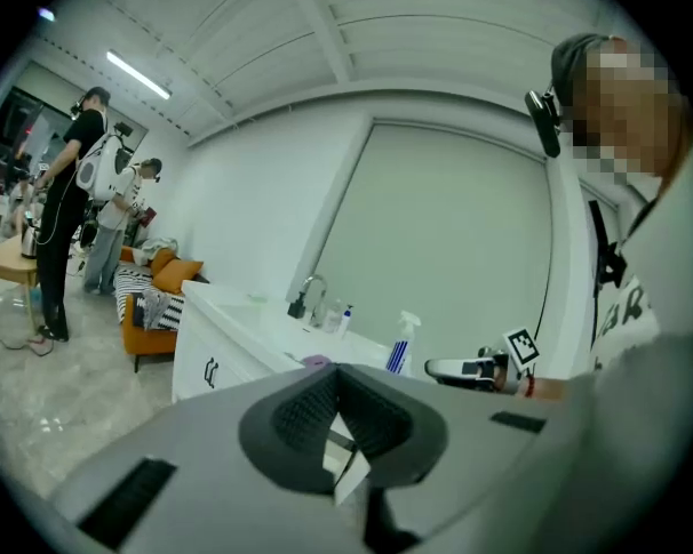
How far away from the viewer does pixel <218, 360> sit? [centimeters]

Somewhere near 50.4 cm.

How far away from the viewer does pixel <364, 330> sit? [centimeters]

Somewhere near 104.8 cm.

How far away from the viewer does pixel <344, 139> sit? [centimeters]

Somewhere near 114.1 cm.

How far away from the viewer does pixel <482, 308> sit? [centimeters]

Somewhere near 88.8 cm.

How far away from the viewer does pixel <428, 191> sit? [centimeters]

Somewhere near 109.0 cm.

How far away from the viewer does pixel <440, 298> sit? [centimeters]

Somewhere near 96.5 cm.

